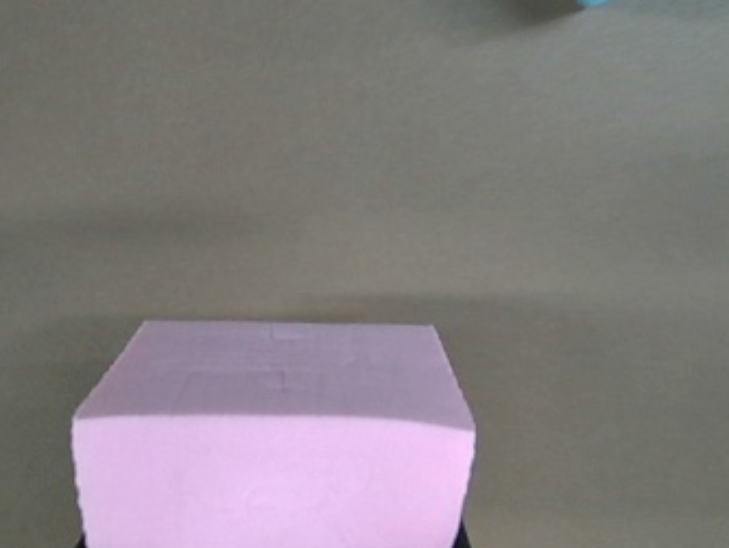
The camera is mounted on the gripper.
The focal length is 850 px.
1. I want to know how far the pink cube at pixel 276,461 is from the camera. Use cm. A rough figure will do.
The camera is separated from the pink cube at pixel 276,461 by 12 centimetres.
2. Where along the depth axis is the surface at 284,505, counting from the camera? Use cm. A rough figure will do.
The surface at 284,505 is at a depth of 13 centimetres.
3. For this image, determine the depth of the surface at 175,88. Use cm. A rough figure will do.
In this image, the depth of the surface at 175,88 is roughly 23 centimetres.
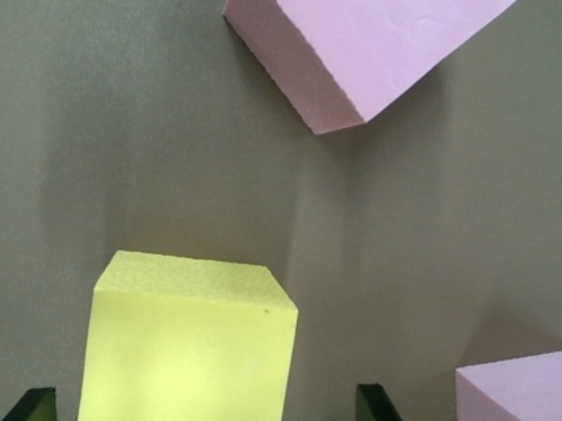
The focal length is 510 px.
4. I want to know how far the yellow block at pixel 184,405 is from the camera. Use cm. A rough figure will do.
The camera is separated from the yellow block at pixel 184,405 by 14 centimetres.
5. Where along the depth axis is the loose pink block at pixel 368,11, counting from the camera? Use cm. A rough figure will do.
The loose pink block at pixel 368,11 is at a depth of 15 centimetres.
6. For this image, determine the depth of the surface at 382,295. Use cm. A rough figure will do.
In this image, the depth of the surface at 382,295 is roughly 22 centimetres.
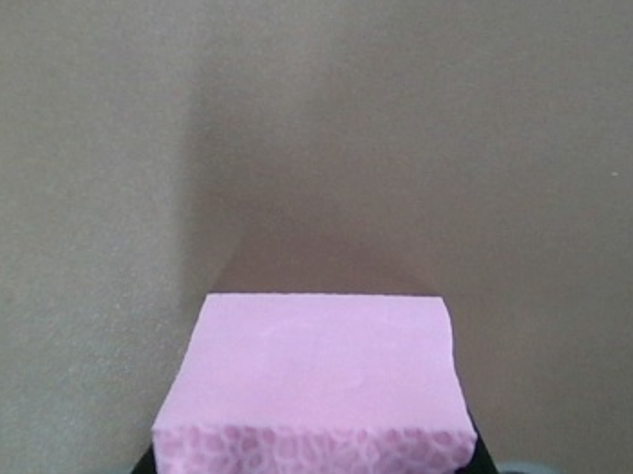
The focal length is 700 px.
7. I want to know how far the surface at 299,116 is from the camera. Use cm. A rough figure will do.
The camera is separated from the surface at 299,116 by 17 centimetres.
8. Where along the depth axis is the surface at 386,26, counting from the camera? Use cm. A rough figure will do.
The surface at 386,26 is at a depth of 16 centimetres.
9. For this image, determine the depth of the surface at 530,167. Use cm. A rough figure will do.
In this image, the depth of the surface at 530,167 is roughly 17 centimetres.
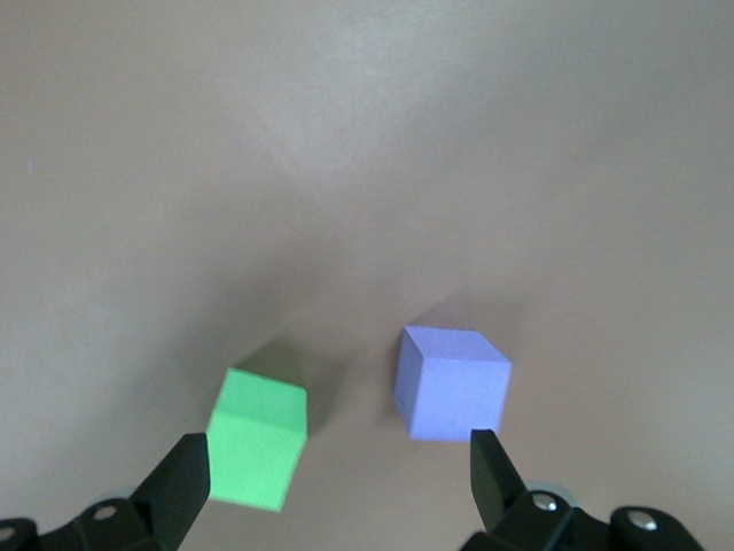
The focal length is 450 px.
10. I want to know how far the surface at 129,272 is from the camera. Use cm. A rough figure will do.
The camera is separated from the surface at 129,272 by 30 centimetres.
11. Where along the depth axis is the green block at pixel 258,442, counting from the camera? Use cm. A rough figure will do.
The green block at pixel 258,442 is at a depth of 28 centimetres.
12. For this image, determine the depth of the surface at 506,326. Use cm. A rough figure will do.
In this image, the depth of the surface at 506,326 is roughly 35 centimetres.
